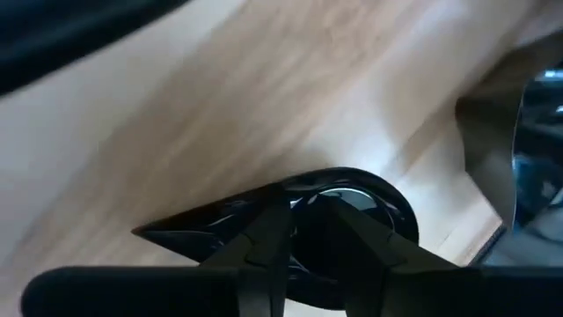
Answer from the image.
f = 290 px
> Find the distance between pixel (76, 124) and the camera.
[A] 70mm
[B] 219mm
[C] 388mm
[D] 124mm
A
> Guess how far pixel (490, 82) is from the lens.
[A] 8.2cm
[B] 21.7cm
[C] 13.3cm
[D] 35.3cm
C
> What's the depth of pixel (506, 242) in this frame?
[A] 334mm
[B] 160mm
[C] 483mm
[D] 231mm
D
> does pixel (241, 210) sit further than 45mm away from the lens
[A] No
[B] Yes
B
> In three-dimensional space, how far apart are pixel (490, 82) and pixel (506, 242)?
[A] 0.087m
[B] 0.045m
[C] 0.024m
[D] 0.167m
D
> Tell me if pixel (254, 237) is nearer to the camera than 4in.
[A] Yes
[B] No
A
